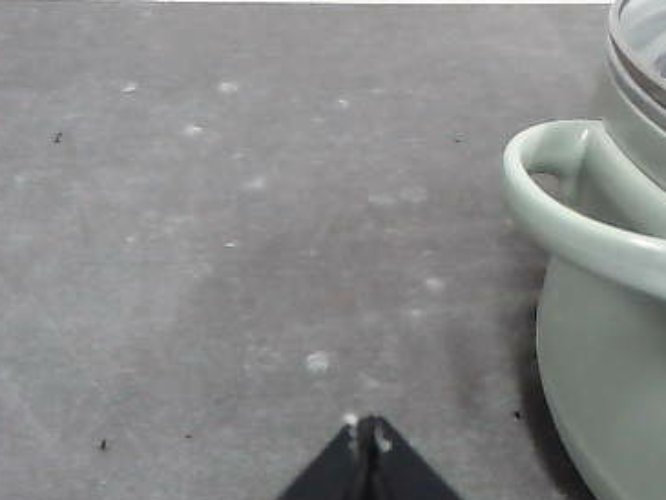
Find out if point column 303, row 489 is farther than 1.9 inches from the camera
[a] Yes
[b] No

a

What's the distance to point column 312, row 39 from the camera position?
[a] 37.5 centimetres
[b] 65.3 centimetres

b

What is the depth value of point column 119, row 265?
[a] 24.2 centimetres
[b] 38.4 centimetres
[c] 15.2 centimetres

b

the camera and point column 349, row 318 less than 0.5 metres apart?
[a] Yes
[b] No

a

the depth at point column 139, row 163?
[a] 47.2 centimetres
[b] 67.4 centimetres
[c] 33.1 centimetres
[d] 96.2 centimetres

a

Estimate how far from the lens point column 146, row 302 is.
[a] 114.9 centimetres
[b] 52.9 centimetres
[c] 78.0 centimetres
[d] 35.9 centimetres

d

